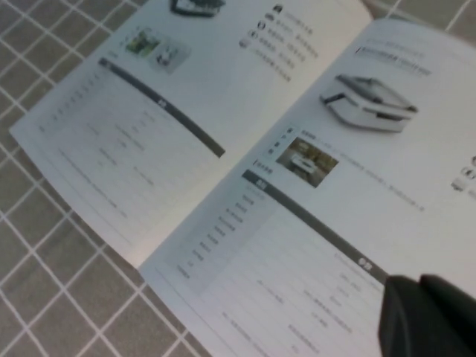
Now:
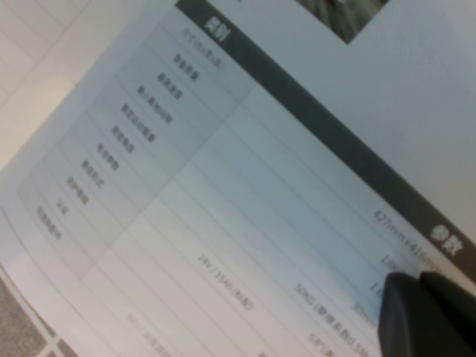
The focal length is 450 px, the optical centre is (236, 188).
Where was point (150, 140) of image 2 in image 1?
[233, 230]
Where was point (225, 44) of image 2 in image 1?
[265, 190]
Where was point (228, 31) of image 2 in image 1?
[266, 185]
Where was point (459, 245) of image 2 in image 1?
[370, 266]
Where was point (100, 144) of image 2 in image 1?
[208, 234]
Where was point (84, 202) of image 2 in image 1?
[201, 260]
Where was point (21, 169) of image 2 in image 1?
[165, 249]
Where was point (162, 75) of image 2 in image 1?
[237, 203]
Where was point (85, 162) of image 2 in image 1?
[201, 242]
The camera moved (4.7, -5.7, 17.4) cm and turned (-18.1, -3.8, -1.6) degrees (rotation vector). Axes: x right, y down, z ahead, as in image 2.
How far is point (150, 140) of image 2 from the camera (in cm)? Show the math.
Same point in image 1: (233, 230)
Lens distortion: small
Corrected for the turn = (233, 230) rotated by (18.1, 3.8, 1.6) degrees = (264, 86)
Disparity in x = 264 - 150 = 114 px
Pixels from centre = 264 - 236 = 28 px
Depth = (focal length * move right - pixels from centre * move ahead) / disparity = (450 * 4.7 - 28 * 17.4) / 114 = (2115 - 487.2) / 114 = 1627.8 / 114 = 14.3 cm
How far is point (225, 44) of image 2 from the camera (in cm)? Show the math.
Same point in image 1: (265, 190)
Lens distortion: small
Corrected for the turn = (265, 190) rotated by (18.1, 3.8, 1.6) degrees = (300, 44)
Disparity in x = 300 - 225 = 75 px
Pixels from centre = 300 - 236 = 64 px
Depth = (focal length * move right - pixels from centre * move ahead) / disparity = (450 * 4.7 - 64 * 17.4) / 75 = (2115 - 1113.6) / 75 = 1001.4 / 75 = 13.4 cm
